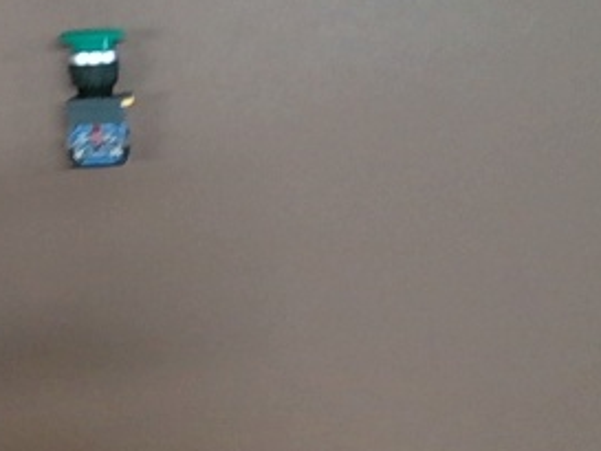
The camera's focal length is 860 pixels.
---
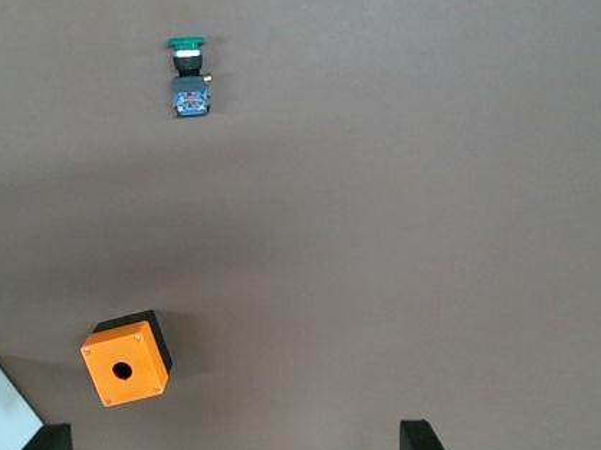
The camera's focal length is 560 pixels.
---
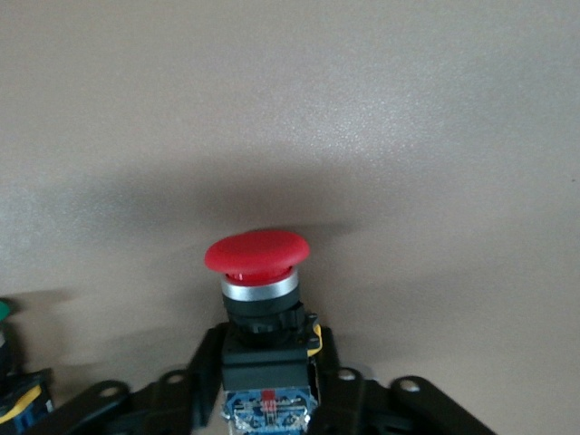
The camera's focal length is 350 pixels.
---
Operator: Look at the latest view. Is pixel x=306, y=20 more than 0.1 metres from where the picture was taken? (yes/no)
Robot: Yes
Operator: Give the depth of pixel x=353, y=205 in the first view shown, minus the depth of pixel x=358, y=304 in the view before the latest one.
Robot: -0.108 metres
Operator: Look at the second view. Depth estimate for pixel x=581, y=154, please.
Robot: About 0.619 metres
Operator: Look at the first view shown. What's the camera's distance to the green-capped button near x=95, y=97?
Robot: About 0.501 metres
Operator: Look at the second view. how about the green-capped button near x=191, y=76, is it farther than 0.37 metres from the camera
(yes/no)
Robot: Yes
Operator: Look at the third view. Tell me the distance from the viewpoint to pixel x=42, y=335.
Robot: About 0.159 metres
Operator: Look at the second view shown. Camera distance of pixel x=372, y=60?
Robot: About 0.586 metres
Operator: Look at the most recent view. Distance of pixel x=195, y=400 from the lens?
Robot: About 0.117 metres
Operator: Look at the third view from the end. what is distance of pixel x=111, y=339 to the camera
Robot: About 0.549 metres
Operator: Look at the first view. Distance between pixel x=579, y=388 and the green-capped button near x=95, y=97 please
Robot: About 0.368 metres
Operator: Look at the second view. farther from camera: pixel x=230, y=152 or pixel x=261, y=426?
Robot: Pixel x=261, y=426
